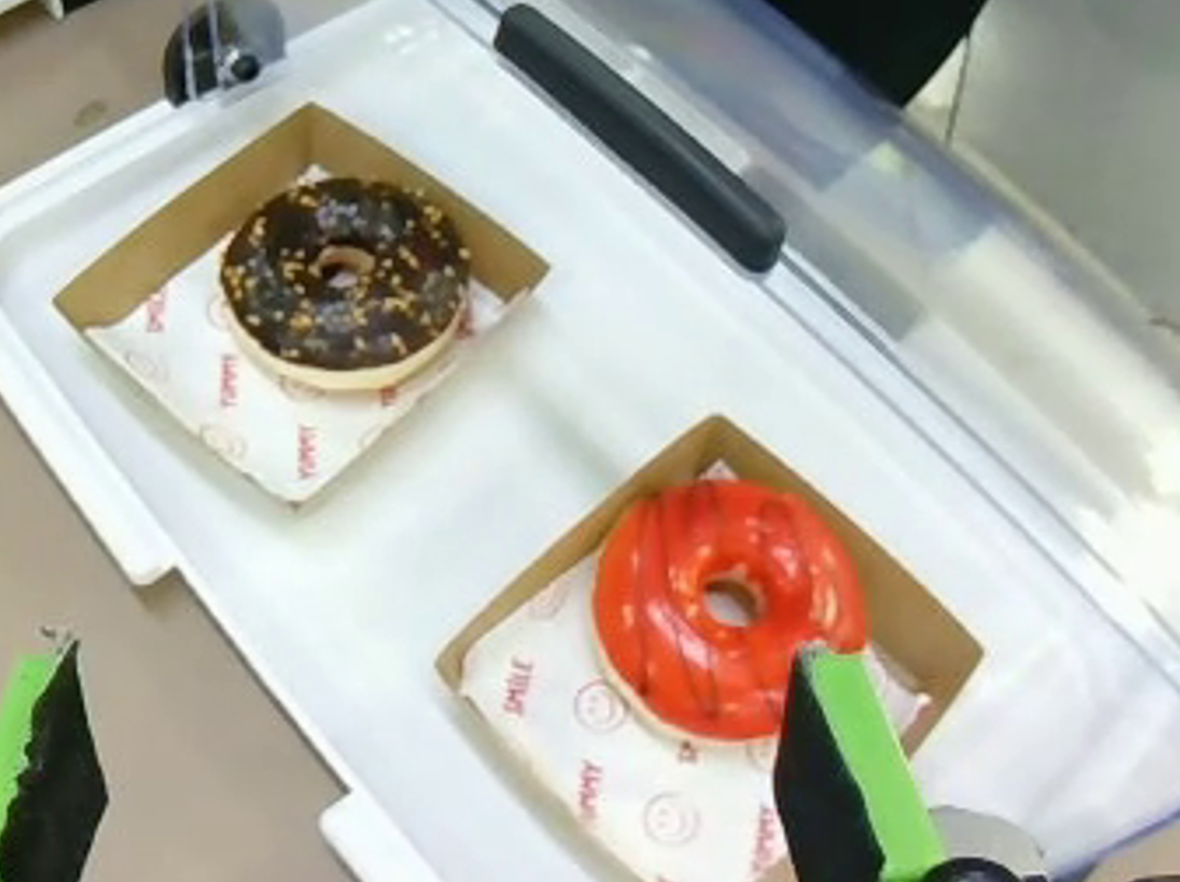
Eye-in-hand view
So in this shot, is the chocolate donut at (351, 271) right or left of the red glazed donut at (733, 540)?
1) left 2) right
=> 1
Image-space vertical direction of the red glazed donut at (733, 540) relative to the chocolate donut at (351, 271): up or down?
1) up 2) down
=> 2
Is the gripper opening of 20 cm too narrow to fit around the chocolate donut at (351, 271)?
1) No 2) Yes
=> 1
